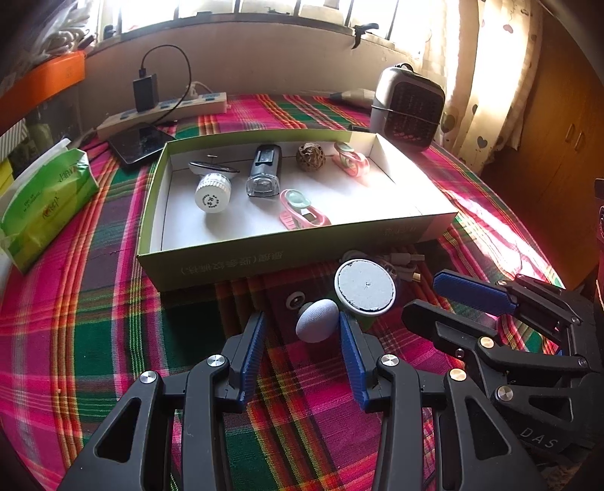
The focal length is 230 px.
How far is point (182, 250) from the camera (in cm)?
10.5
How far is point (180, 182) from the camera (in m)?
0.191
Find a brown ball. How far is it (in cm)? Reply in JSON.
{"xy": [309, 156], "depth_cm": 21.0}
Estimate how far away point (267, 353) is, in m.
0.116
